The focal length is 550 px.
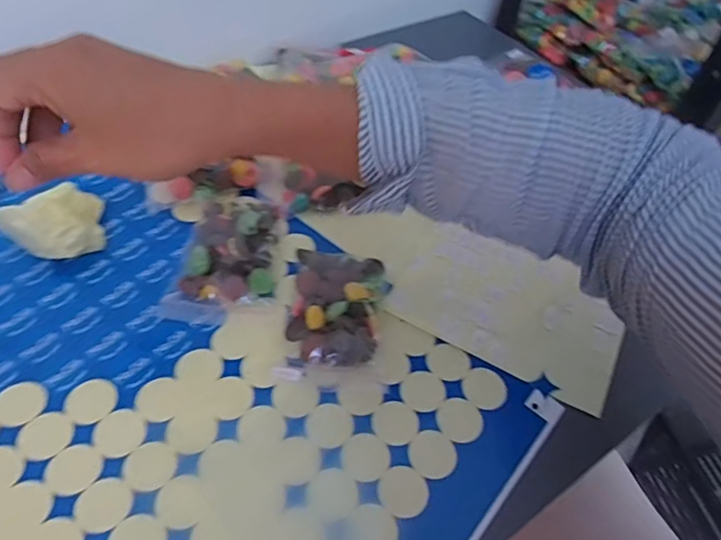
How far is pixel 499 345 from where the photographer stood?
394 millimetres

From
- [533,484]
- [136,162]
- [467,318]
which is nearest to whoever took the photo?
[136,162]

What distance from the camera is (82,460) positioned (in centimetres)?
32.1

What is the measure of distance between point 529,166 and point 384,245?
0.183 meters

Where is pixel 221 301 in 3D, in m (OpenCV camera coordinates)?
(-0.100, 0.022, 0.393)

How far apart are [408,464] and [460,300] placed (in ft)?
0.434

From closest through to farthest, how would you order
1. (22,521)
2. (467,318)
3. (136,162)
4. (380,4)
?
(136,162)
(22,521)
(467,318)
(380,4)

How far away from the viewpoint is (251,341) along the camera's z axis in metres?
0.379

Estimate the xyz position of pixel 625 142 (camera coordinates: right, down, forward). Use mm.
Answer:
(141, -68, 291)

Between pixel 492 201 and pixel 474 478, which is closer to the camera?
pixel 492 201

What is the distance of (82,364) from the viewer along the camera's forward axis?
36.0cm

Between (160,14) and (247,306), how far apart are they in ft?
1.846

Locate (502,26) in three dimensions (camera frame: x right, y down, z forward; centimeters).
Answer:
(18.9, -32.4, 72.6)

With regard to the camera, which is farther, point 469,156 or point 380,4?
point 380,4

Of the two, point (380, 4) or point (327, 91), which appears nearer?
point (327, 91)

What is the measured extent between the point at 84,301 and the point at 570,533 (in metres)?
0.519

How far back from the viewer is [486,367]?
0.383 metres

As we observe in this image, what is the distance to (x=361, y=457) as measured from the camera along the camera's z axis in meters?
0.338

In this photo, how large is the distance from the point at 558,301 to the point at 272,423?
0.236 m

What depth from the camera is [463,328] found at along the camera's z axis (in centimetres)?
40.0

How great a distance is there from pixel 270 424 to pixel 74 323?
0.514 ft

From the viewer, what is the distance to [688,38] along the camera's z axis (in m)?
0.664

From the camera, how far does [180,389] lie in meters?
0.354
